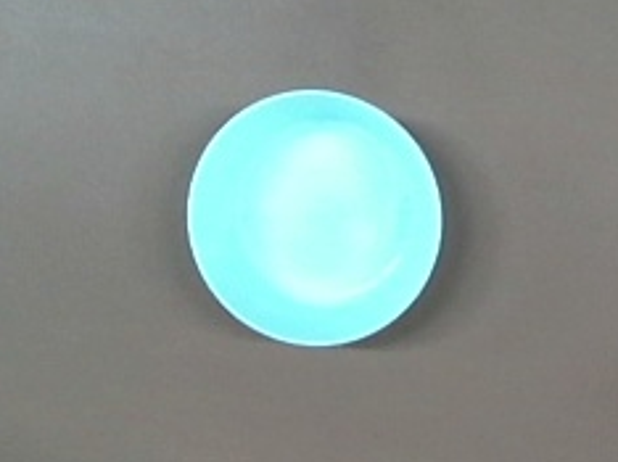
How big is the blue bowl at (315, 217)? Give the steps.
True size: about 12.2 cm
Opposite edges: (315, 91), (315, 347)
Apparent size = 347 - 91 = 256 px
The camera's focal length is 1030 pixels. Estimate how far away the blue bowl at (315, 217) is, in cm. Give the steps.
Depth = focal length * true size / apparent size = 1030 * 12.2 / 256 = 49.1 cm
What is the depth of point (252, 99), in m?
0.51
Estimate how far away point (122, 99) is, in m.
0.52
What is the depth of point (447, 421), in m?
0.54
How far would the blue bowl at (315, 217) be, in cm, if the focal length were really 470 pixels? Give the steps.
Depth = focal length * true size / apparent size = 470 * 12.2 / 256 = 22.4 cm
